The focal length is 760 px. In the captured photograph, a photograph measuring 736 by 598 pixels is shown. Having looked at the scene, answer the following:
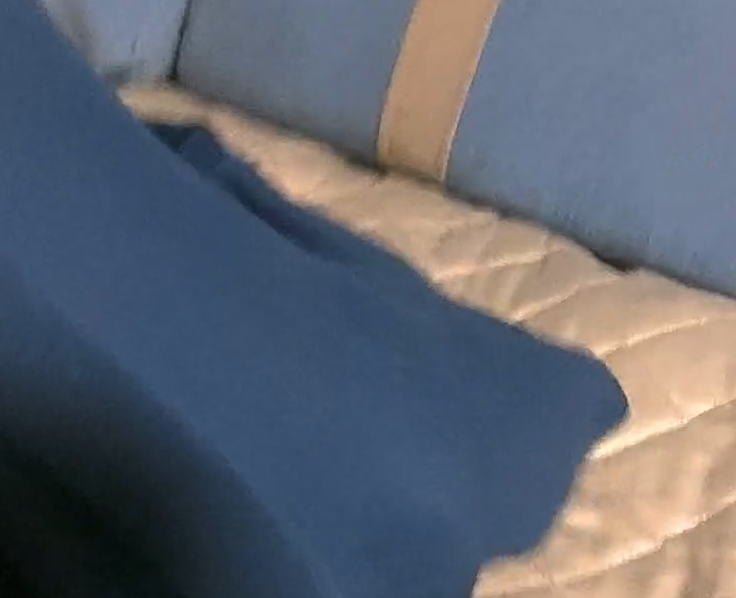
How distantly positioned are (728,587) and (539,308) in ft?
0.536

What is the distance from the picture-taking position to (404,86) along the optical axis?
0.421m

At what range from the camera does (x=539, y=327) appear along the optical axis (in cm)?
33.7

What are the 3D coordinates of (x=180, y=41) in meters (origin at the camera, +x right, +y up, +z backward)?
(-0.132, 0.180, -0.493)

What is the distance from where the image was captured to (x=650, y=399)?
11.71 inches

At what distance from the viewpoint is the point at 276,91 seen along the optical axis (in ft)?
1.513

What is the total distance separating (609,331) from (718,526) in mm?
110

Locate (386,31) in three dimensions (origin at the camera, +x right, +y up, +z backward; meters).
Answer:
(0.006, 0.154, -0.416)

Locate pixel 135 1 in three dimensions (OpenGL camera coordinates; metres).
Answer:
(-0.161, 0.206, -0.473)

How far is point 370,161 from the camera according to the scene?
454 millimetres

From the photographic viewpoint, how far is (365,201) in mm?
422

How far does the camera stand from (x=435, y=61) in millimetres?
408

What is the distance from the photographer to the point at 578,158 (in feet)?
1.290

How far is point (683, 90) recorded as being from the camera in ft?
1.185
